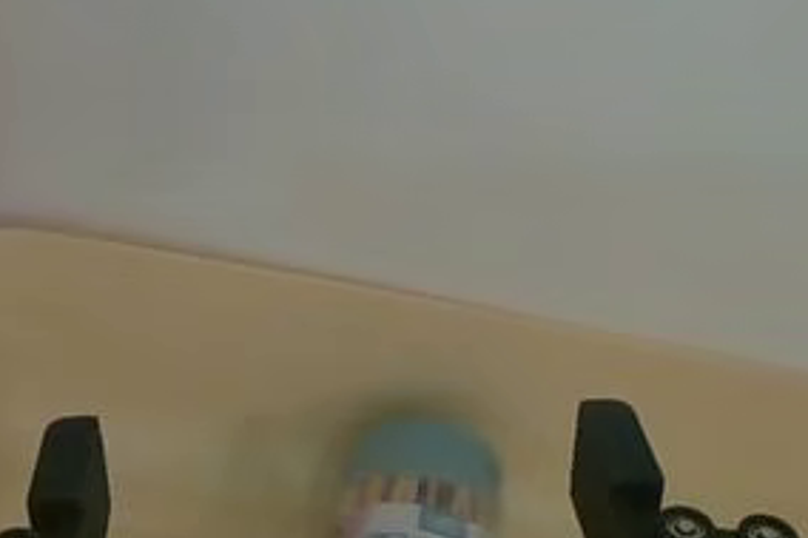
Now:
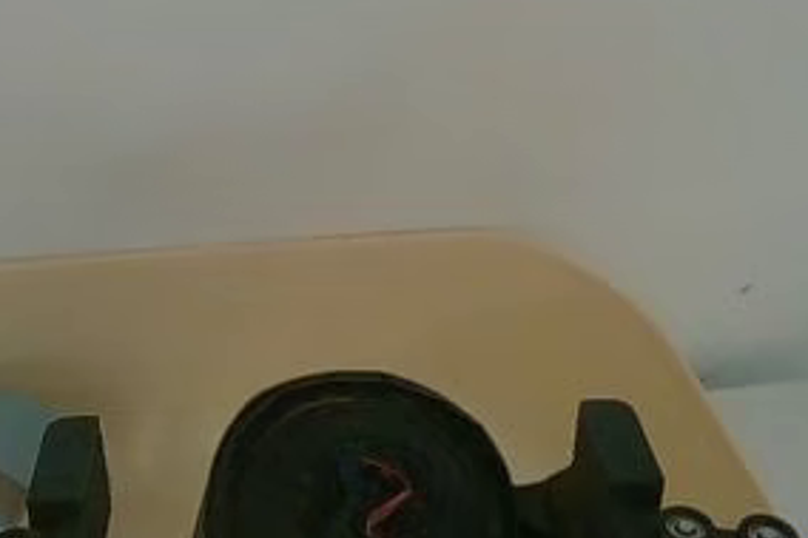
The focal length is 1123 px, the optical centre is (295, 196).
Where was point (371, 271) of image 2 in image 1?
[787, 405]
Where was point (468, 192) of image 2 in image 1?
out of view
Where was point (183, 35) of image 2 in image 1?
[701, 160]
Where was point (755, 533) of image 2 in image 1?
on the gripper
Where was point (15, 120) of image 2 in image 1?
[541, 196]
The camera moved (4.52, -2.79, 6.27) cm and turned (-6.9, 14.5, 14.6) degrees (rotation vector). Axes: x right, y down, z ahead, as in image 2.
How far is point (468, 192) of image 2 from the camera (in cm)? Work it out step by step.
Same point in image 1: out of view, so can't triangulate
Depth by eye: about 30.4 cm
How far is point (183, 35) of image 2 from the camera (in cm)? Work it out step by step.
Same point in image 1: (701, 160)
Lens distortion: small
With the camera's turn undone = (701, 160) rotated by (6.9, -14.5, -14.6) degrees = (369, -33)
Disparity in x = 369 - 183 = 186 px
Pixels from centre = 369 - 295 = 74 px
Depth = (focal length * move right - pixels from centre * move ahead) / disparity = (1123 * 4.52 - 74 * 6.27) / 186 = (5075.96 - 463.98) / 186 = 4611.98 / 186 = 24.8 cm
